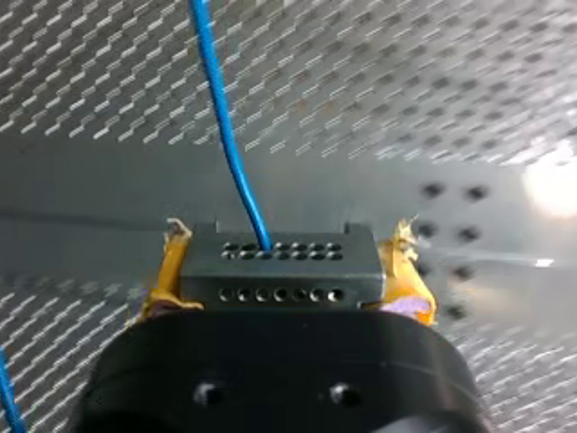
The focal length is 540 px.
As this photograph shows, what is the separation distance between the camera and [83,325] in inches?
17.87

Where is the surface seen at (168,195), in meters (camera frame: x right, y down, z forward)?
(-0.095, -0.016, 0.427)

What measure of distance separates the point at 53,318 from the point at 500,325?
1.196 ft

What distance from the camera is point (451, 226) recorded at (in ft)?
1.34

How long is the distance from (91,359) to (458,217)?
32.4cm

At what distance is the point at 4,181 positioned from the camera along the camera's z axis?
1.441ft

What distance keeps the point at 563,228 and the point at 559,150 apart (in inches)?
2.24

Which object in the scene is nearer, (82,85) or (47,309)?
(82,85)

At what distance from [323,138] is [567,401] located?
27.8cm

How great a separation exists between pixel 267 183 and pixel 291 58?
0.09 metres

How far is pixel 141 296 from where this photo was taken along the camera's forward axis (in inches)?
17.49

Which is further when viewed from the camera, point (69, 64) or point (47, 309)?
point (47, 309)

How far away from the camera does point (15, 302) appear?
17.98 inches

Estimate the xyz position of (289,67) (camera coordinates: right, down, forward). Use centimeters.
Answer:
(0.1, -11.0, 40.1)

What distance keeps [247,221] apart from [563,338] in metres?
0.26

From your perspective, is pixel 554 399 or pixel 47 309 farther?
pixel 47 309

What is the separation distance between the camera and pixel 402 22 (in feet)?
1.27

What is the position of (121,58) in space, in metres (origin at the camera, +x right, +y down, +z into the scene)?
(-0.127, -0.120, 0.412)

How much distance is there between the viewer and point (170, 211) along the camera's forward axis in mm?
429

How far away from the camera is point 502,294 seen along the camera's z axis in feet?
1.36

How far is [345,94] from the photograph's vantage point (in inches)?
15.75
